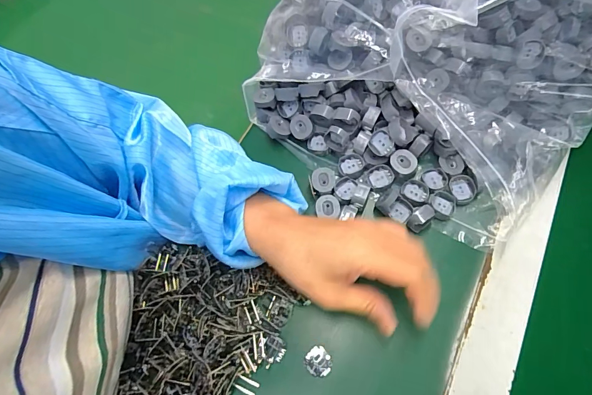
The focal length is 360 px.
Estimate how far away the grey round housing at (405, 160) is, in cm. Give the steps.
Edges: (389, 162), (418, 162)
Real size ≈ 3.0 cm
Size in pixels = 418 - 389 = 29 px
Distance = focal length · real size / size in pixels = 360 · 3.0 / 29 = 37.2 cm
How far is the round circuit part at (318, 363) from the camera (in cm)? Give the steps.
Edges: (318, 345), (318, 377)
Real size ≈ 2.9 cm
Size in pixels = 377 - 345 = 32 px
Distance = focal length · real size / size in pixels = 360 · 2.9 / 32 = 32.6 cm
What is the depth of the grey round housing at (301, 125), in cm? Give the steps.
Edges: (301, 113), (301, 140)
Real size ≈ 3.0 cm
Size in pixels = 140 - 113 = 27 px
Distance = focal length · real size / size in pixels = 360 · 3.0 / 27 = 40.0 cm
